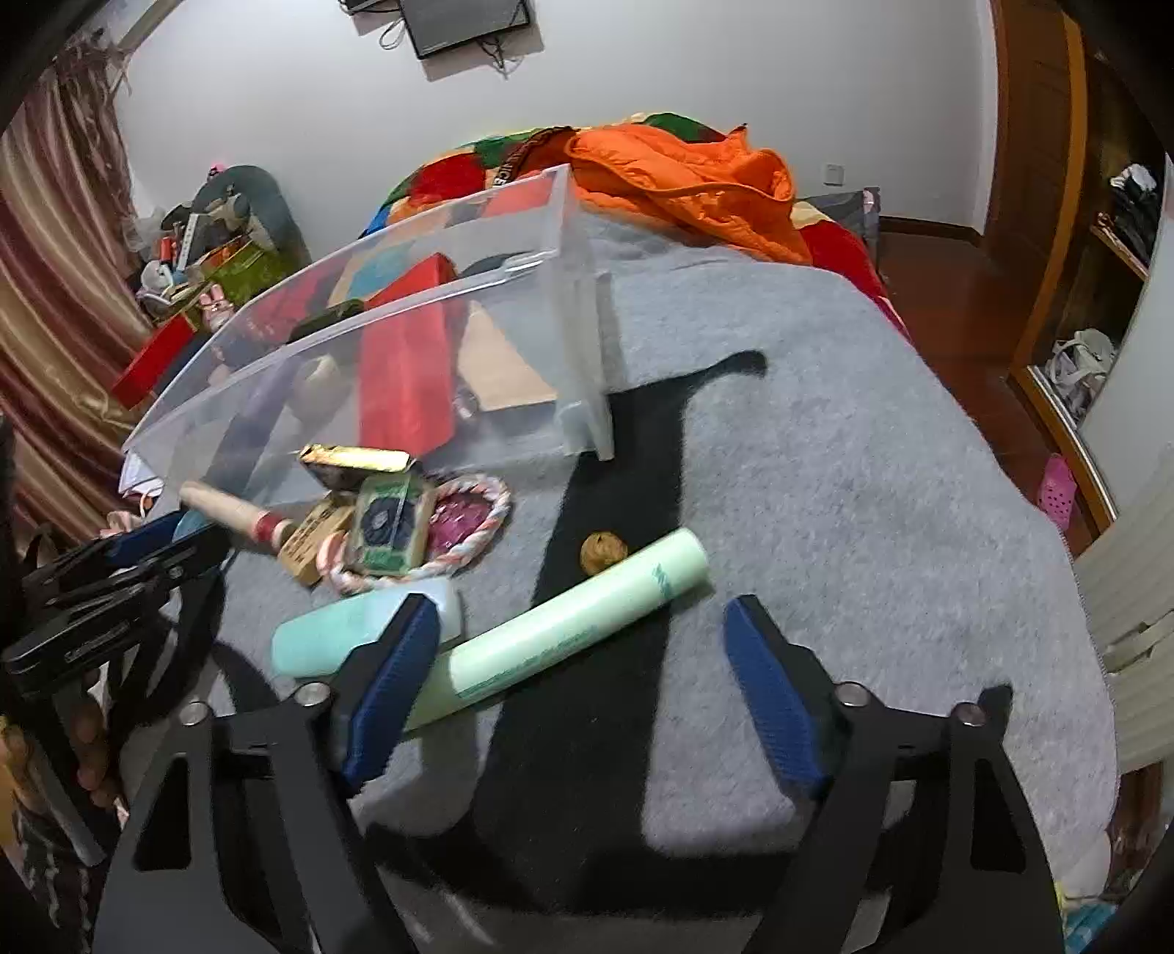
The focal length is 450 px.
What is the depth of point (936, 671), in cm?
8.7
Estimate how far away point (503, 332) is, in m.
0.12
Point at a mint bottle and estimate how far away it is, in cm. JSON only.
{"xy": [345, 635], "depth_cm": 12.1}
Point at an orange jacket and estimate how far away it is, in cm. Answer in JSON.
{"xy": [690, 184], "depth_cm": 36.3}
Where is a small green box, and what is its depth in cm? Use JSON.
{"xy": [389, 525], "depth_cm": 14.4}
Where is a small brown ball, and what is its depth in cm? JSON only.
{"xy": [604, 552], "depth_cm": 12.6}
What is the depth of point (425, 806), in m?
0.09
